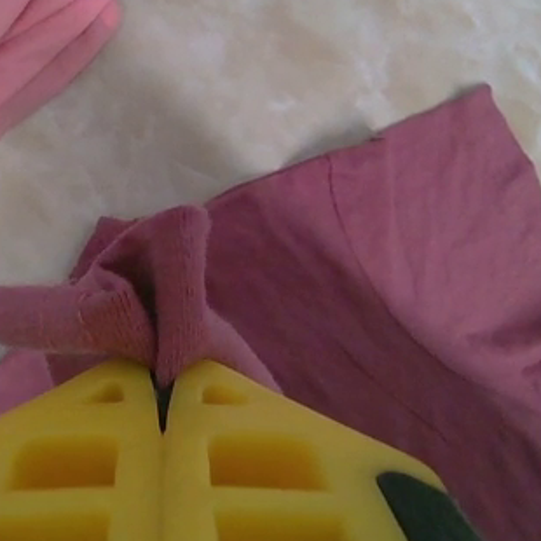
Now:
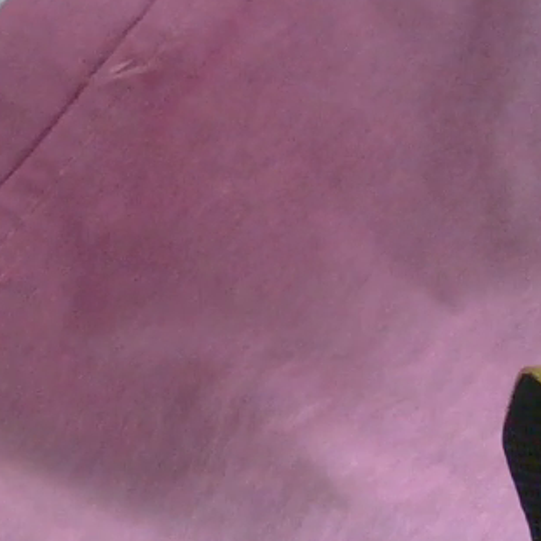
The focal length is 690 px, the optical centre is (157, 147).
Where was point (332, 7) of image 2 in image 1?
[187, 79]
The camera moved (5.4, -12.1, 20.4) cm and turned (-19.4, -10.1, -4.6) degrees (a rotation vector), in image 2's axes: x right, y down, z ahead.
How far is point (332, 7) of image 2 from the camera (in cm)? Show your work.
In image 1: (187, 79)
Lens distortion: small
Without the rotation = (187, 79) rotated by (19.4, 10.1, 4.6) degrees = (338, -172)
Disparity in y = -172 - 7 = -179 px
Pixels from centre = -172 - 147 = -319 px
Depth = (focal length * move down - pixels from centre * move ahead) / disparity = (690 * (-12.1) - (-319) * 20.4) / (-179) = (-8349 - (-6507.6)) / (-179) = -1841.4 / (-179) = 10.3 cm
